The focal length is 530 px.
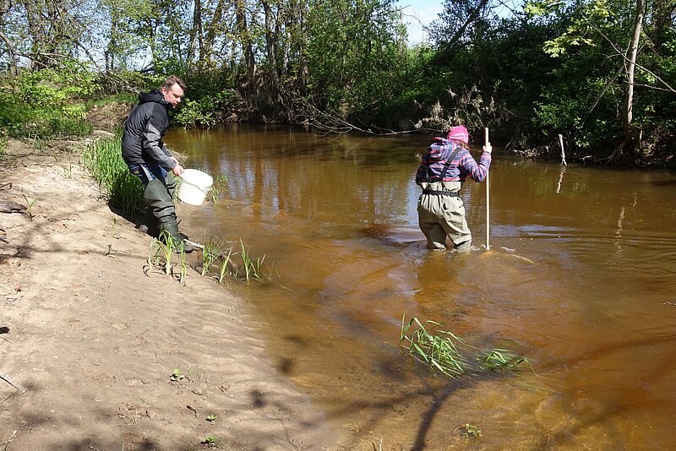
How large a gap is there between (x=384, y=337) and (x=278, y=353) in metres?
0.96

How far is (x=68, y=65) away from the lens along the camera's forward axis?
31.4 ft

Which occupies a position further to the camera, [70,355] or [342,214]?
[342,214]

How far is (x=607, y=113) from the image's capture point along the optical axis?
13586mm

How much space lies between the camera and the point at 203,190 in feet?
20.4

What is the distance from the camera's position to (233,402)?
319cm

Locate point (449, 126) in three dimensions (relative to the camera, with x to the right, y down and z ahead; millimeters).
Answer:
(3495, -3099, 16656)

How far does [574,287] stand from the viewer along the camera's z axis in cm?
572

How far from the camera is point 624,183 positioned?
11391 millimetres

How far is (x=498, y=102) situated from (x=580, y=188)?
7.09 meters

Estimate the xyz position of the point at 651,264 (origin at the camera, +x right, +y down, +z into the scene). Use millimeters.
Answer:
(3764, 471, 6398)

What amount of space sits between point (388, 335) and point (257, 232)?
3663 mm

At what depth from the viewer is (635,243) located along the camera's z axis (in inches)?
287

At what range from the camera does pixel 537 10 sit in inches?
422

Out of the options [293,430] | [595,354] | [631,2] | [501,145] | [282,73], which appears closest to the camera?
[293,430]

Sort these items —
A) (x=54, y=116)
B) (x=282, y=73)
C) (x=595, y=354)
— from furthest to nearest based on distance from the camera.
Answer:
(x=282, y=73)
(x=54, y=116)
(x=595, y=354)

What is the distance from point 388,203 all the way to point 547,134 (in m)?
6.89

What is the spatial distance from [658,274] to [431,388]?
3827 mm

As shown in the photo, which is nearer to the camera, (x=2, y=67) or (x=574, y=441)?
(x=574, y=441)

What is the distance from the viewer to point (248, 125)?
28.2 m

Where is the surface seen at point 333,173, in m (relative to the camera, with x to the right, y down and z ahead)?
(-0.12, -1.30, 13.33)

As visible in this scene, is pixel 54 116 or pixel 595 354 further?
pixel 54 116

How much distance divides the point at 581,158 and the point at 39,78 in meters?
12.6
